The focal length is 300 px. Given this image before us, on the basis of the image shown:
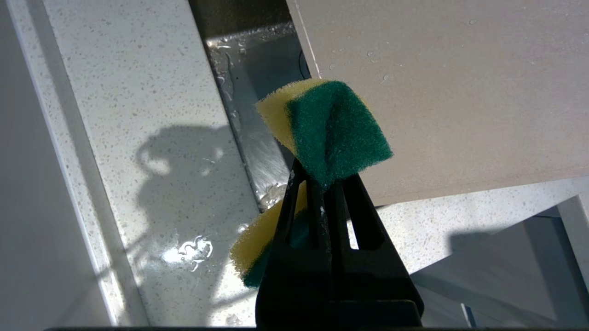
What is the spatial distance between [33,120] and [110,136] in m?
0.07

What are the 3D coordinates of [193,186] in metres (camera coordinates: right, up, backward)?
(-0.122, -0.022, -0.359)

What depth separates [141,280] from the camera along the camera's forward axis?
335mm

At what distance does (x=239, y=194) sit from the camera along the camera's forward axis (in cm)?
36.9

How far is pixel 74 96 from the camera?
13.34 inches

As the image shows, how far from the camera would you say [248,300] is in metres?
0.36

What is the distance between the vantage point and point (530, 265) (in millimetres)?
621

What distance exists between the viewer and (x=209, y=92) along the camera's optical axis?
0.38 meters

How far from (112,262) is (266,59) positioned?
475 millimetres

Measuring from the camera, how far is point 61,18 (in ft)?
1.14

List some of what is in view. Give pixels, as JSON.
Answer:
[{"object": "sponge", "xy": [331, 128]}]

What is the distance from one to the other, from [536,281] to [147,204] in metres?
0.76

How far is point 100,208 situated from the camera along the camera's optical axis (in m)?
0.31

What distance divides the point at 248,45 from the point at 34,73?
1.295 feet

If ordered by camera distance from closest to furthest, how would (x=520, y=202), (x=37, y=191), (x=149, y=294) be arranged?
(x=37, y=191) → (x=149, y=294) → (x=520, y=202)

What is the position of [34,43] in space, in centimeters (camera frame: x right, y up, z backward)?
(-26.3, 12.7, -30.1)

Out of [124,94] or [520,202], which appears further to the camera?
[520,202]

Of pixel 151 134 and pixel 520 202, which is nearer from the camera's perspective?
pixel 151 134
